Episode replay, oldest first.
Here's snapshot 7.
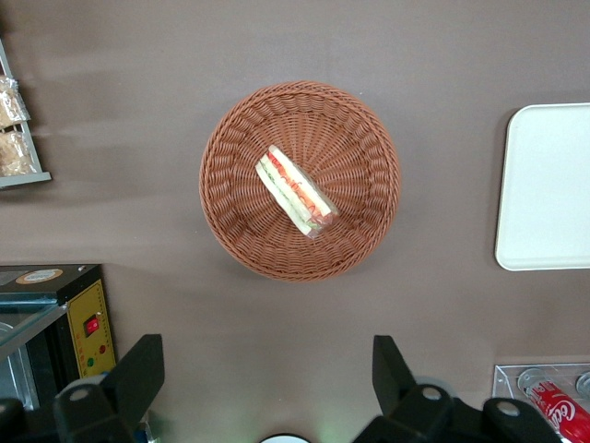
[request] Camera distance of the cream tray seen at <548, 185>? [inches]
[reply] 22.4
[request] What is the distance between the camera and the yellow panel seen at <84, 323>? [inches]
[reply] 22.0
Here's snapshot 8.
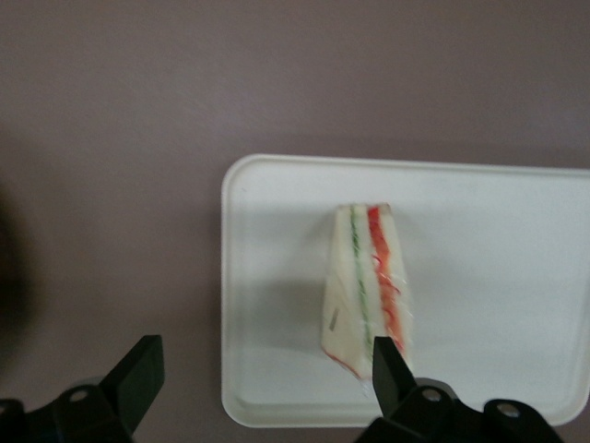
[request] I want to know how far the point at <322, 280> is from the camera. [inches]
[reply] 13.4
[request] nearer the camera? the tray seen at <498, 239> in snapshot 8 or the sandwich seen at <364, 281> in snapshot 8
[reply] sandwich
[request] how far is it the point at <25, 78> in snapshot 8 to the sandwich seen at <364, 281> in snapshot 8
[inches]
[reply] 12.7
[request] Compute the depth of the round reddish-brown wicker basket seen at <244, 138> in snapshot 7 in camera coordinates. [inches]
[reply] 21.6
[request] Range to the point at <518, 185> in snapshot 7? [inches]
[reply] 22.5
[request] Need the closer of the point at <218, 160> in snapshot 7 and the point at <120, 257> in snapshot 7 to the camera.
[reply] point at <218, 160> in snapshot 7
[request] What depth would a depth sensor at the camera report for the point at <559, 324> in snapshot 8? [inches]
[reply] 14.3
